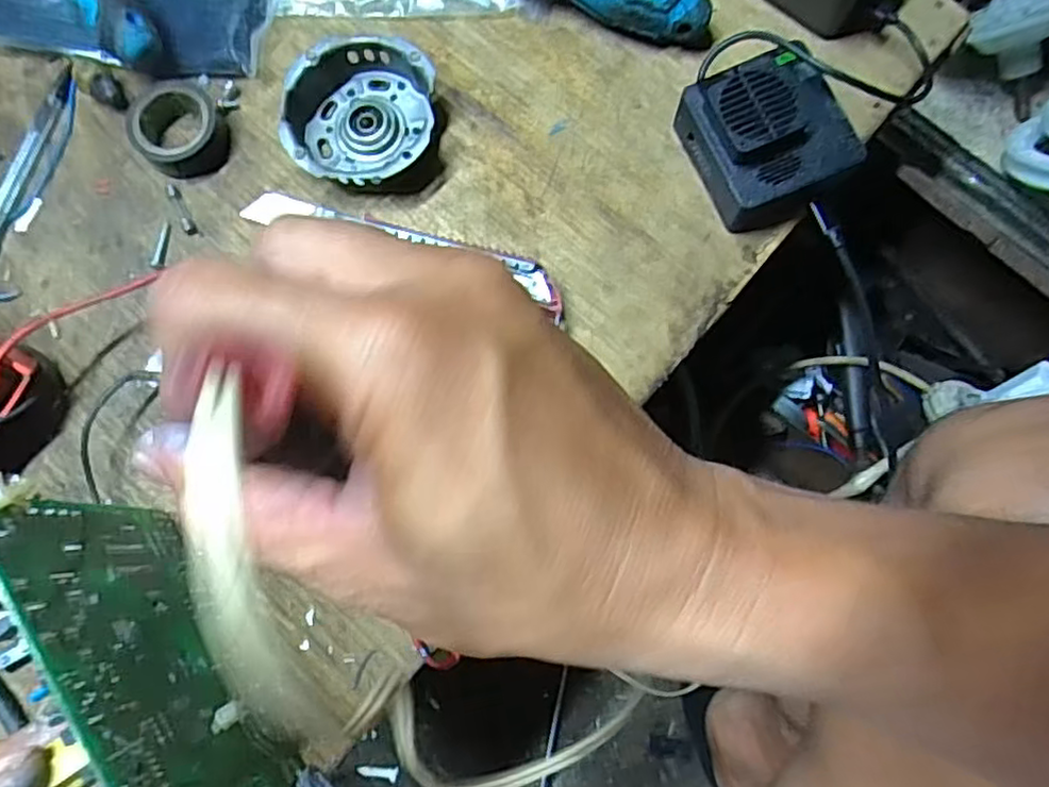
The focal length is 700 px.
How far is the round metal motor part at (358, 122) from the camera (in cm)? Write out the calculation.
Edges: (280, 114), (438, 115)
Actual size ≈ 8.8 cm
Size in pixels = √((438 - 280)² + (115 - 114)²) = 158 px
Distance = focal length · actual size / size in pixels = 700 · 8.8 / 158 = 39.0 cm
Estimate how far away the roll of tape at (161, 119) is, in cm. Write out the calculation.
Edges: (127, 130), (230, 130)
Actual size ≈ 5.8 cm
Size in pixels = 230 - 127 = 103 px
Distance = focal length · actual size / size in pixels = 700 · 5.8 / 103 = 39.4 cm
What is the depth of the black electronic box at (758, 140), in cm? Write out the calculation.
Edges: (719, 72), (794, 216)
Actual size ≈ 8.7 cm
Size in pixels = √((794 - 719)² + (216 - 72)²) = 162 px
Distance = focal length · actual size / size in pixels = 700 · 8.7 / 162 = 37.6 cm
